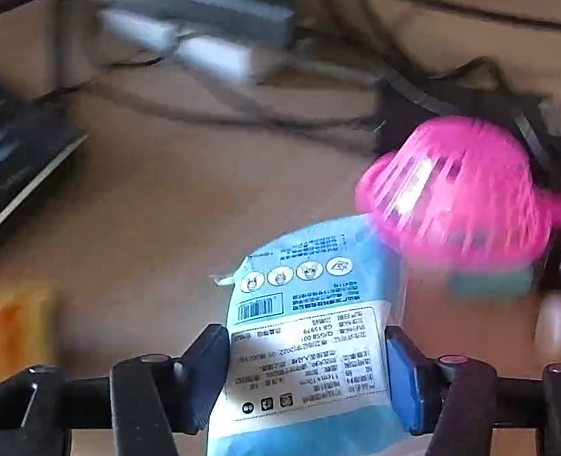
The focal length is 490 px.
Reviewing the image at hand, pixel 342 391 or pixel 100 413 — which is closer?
pixel 100 413

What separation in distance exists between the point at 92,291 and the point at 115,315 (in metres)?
0.019

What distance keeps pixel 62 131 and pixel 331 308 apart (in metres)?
0.191

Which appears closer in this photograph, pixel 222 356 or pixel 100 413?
pixel 100 413

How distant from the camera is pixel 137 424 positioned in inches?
2.75

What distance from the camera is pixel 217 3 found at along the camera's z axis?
0.208 meters

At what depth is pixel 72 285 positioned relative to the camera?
0.226 m

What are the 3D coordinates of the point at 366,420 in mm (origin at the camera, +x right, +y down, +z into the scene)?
(20, 46, 112)

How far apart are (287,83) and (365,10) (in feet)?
0.247

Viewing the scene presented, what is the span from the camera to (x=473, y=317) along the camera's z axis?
8.02 inches

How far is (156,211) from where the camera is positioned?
0.256m

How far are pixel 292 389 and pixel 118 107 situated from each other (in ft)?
0.865

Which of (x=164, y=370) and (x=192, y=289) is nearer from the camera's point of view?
(x=164, y=370)

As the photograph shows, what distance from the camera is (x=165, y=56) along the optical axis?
35.8 cm

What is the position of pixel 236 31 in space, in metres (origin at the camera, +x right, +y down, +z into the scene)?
(-0.020, -0.086, 0.208)

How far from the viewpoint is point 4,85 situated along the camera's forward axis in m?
0.274

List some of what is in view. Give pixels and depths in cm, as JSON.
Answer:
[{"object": "pink strainer", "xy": [455, 194], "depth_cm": 18.0}, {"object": "blue-and-white packet", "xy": [312, 341], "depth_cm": 12.3}]

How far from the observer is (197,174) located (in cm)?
27.3
